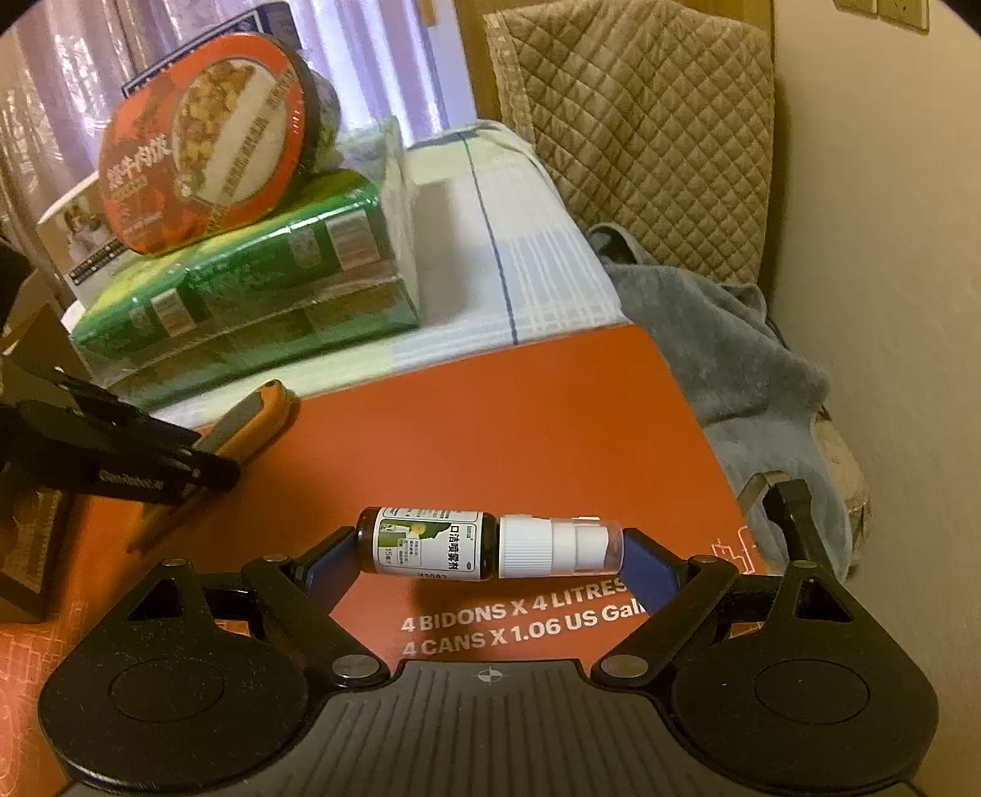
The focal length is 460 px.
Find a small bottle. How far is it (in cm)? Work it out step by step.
Pixel: (427, 543)
Edges: (357, 540), (622, 552)
Span in pixels = √((622 - 357)² + (552 - 540)²) = 265 px
Real span ≈ 7.8 cm
Depth = focal length × real span / span in pixels = 460 × 7.8 / 265 = 13.5 cm
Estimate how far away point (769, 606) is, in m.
0.078
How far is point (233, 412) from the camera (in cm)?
25.3
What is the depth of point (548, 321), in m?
0.271
